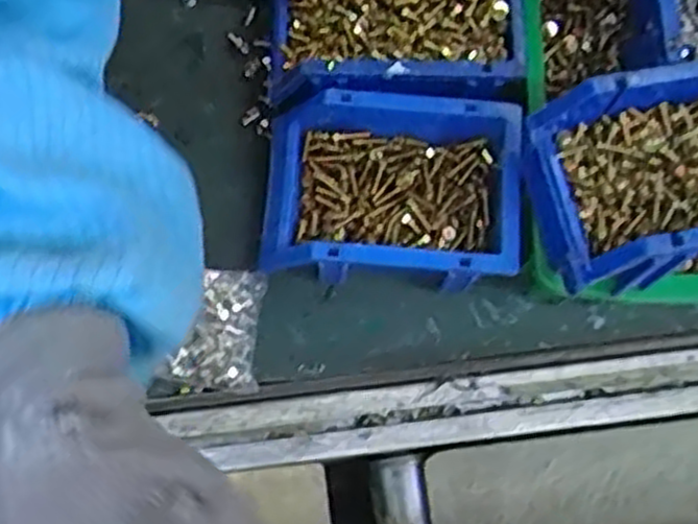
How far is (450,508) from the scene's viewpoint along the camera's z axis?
0.532 meters

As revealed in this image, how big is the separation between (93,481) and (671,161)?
369 millimetres

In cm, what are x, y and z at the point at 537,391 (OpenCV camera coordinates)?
(12.5, 8.6, 55.7)

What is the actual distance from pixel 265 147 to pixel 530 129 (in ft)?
0.612

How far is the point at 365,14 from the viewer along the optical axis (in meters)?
0.540

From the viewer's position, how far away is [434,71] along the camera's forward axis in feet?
1.645

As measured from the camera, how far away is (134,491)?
19.6 cm

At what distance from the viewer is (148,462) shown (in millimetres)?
205

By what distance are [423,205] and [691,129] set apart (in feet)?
0.514

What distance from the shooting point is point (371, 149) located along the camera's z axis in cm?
52.8

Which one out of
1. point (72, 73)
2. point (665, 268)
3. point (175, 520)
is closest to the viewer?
point (175, 520)

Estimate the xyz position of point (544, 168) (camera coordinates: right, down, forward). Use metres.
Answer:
(0.109, -0.052, 0.468)

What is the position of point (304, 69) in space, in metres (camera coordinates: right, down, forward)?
(-0.028, -0.120, 0.512)

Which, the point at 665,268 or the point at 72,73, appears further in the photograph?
the point at 665,268

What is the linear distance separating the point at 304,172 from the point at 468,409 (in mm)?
190

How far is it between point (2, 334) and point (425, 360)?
33.9cm

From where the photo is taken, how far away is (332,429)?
542 millimetres

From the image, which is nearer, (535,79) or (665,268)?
(665,268)

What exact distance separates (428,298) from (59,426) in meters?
0.356

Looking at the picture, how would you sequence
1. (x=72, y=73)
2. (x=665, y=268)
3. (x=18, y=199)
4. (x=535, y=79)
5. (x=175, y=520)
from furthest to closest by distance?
(x=535, y=79), (x=665, y=268), (x=72, y=73), (x=18, y=199), (x=175, y=520)

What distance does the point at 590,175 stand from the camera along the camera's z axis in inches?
18.39

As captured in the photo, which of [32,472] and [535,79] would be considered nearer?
[32,472]

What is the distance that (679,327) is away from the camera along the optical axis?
548 mm
